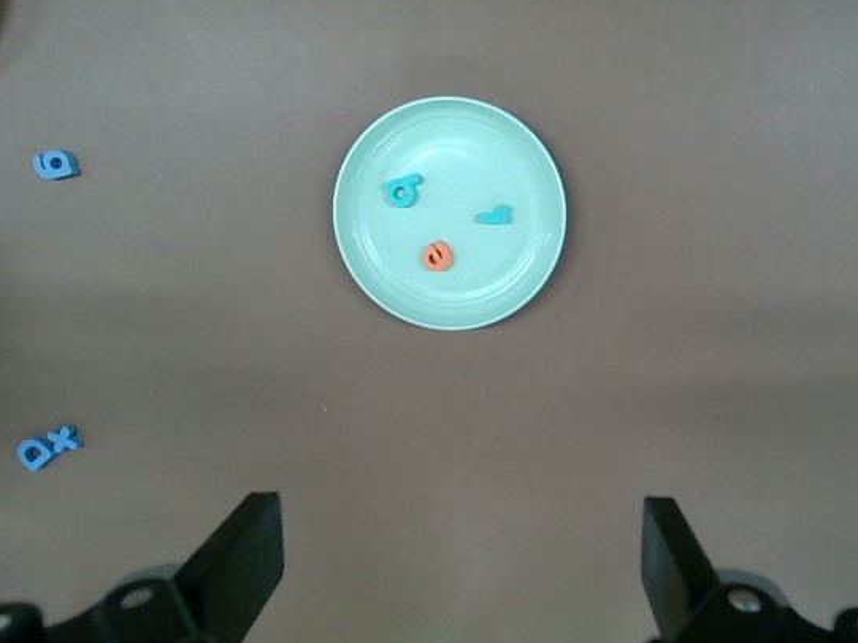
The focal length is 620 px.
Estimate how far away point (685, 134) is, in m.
0.526
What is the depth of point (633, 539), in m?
0.598
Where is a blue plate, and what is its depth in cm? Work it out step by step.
Position in the image: (484, 197)
Edge pixels: (333, 213), (565, 213)
Apparent size = 565 - 333 = 232 px
Real size: about 19.8 cm
Distance from the camera = focal length * real size / apparent size = 620 * 19.8 / 232 = 52.9 cm
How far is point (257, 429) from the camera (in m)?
0.596
